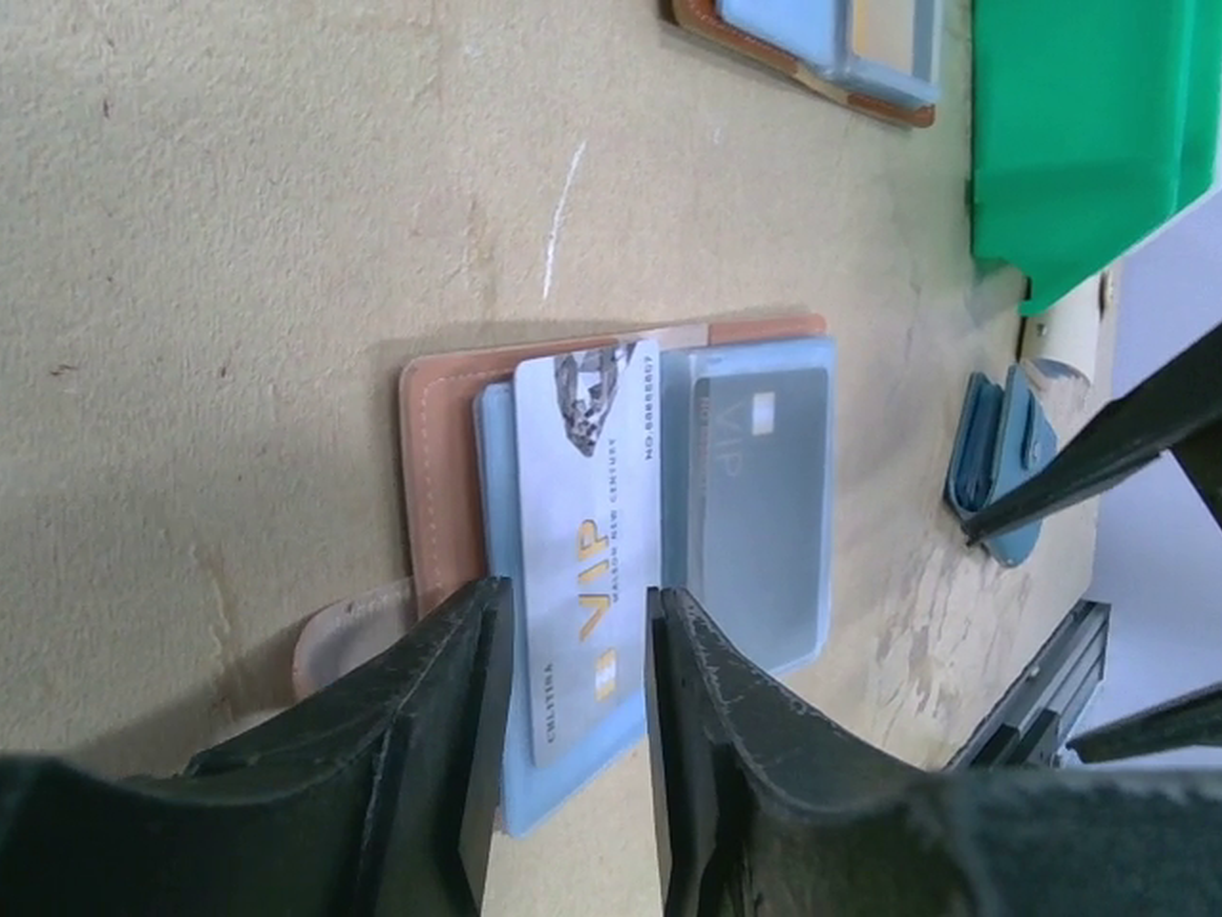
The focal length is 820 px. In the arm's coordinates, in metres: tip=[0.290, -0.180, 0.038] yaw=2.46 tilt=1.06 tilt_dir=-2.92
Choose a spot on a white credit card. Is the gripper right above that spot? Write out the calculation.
White credit card: pixel (589, 390)
Spot straight below the gripper: (465, 573)
Offset right in the picture ≈ 0.022 m
Offset up in the picture ≈ 0.038 m
Picture right, in the arm's axes = (cos(yaw), sin(yaw)) = (cos(2.46), sin(2.46)) = (-0.777, 0.630)
Picture up, in the arm's axes = (-sin(yaw), cos(yaw)) = (-0.630, -0.777)
Move = offset right × picture right + offset up × picture up = 0.022 × (-0.777, 0.630) + 0.038 × (-0.630, -0.777) = (-0.041, -0.016) m
Goal = tip + move = (0.290, -0.180) + (-0.041, -0.016) = (0.249, -0.196) m
Length of the move = √((-0.041)² + (-0.016)²) = 0.044 m
Lined up (within 0.02 m)? 0.044 ≥ 0.02, so no
